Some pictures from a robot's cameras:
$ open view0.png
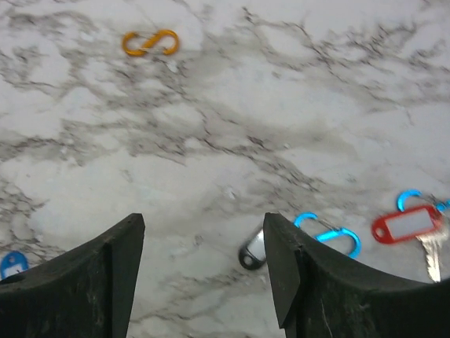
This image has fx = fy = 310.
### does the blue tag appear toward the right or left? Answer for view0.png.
Left.

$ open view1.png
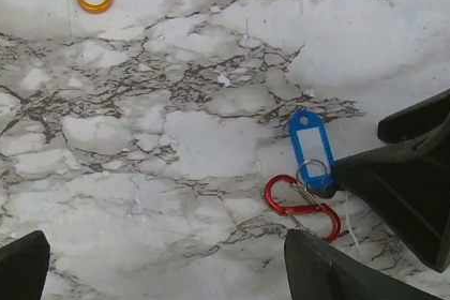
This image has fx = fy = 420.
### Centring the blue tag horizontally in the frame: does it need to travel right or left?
Left.

